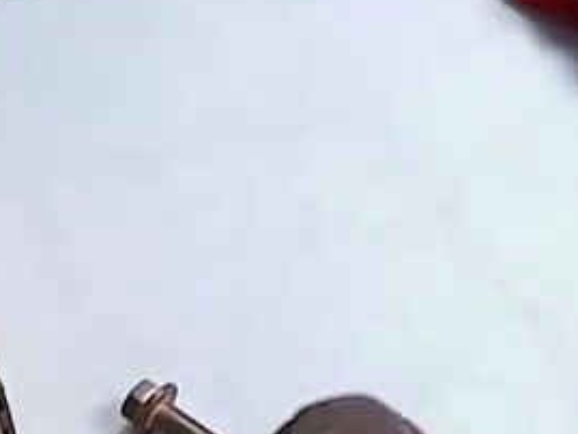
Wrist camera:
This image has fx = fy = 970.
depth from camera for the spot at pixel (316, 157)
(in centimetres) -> ~42.6 centimetres
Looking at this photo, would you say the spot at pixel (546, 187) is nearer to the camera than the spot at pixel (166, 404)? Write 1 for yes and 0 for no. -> 0
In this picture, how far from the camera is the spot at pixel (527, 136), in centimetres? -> ~44.3 centimetres
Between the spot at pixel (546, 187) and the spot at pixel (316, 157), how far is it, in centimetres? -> ~10.1 centimetres
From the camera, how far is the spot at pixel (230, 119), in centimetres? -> ~43.9 centimetres
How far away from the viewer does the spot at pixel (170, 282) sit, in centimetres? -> ~37.2 centimetres
